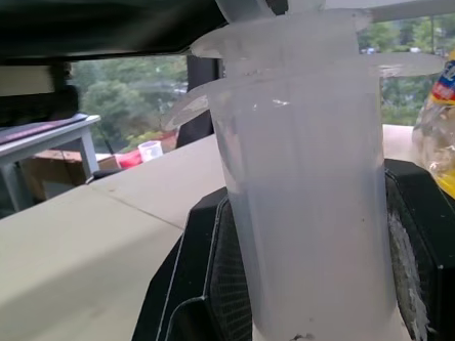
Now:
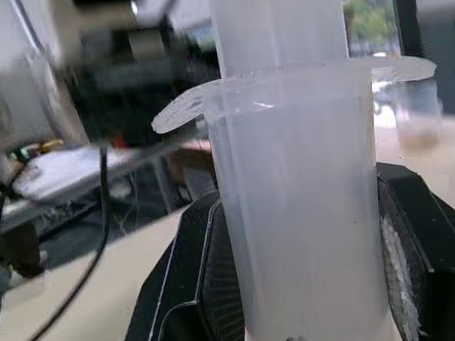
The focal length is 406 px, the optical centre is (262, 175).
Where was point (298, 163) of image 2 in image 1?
moved
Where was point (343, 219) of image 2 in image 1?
moved
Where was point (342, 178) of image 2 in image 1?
moved
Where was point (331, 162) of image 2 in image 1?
moved
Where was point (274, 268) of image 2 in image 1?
moved
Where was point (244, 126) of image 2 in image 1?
moved
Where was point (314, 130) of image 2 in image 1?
moved
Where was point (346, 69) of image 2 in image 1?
moved
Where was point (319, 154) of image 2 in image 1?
moved
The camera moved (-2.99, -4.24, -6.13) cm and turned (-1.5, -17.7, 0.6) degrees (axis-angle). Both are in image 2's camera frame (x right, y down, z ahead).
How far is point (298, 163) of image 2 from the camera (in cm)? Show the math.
In image 1: it moved, so can't triangulate
Estimated depth ≈ 7.5 cm
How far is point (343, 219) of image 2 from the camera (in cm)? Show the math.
In image 1: it moved, so can't triangulate
Estimated depth ≈ 7.8 cm
